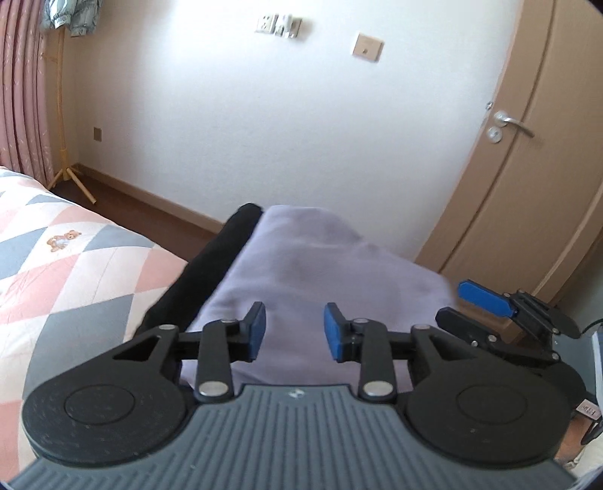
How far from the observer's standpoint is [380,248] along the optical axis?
0.279m

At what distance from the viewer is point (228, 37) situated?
2.889 feet

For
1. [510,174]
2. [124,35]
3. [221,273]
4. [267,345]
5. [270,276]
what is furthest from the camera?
[124,35]

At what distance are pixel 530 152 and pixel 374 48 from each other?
2.166 ft

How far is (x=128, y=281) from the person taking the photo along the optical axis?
0.369 meters

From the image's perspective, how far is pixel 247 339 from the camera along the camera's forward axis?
10.0 centimetres

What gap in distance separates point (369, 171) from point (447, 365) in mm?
1052

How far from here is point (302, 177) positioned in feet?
3.731

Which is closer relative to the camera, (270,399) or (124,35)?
(270,399)

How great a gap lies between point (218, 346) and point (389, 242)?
117.2 cm

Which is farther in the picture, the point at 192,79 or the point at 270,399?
the point at 192,79

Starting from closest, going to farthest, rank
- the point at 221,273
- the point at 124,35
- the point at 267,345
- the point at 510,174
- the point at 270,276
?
the point at 267,345 < the point at 270,276 < the point at 221,273 < the point at 510,174 < the point at 124,35

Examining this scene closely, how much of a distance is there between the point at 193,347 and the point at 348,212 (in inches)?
43.52

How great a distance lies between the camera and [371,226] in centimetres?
115.9

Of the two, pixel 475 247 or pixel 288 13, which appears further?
pixel 475 247

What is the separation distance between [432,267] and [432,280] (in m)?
0.874

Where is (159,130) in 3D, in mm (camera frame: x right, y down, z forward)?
(-669, -533, 1180)

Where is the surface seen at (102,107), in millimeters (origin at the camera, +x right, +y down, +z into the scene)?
(-1096, -747, 1166)

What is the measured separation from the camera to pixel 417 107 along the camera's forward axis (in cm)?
85.7

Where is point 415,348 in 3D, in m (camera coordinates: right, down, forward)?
(0.041, 0.038, 0.085)

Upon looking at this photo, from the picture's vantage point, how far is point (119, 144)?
1.281 metres

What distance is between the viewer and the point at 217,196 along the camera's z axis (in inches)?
51.17

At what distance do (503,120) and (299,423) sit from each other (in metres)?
1.007
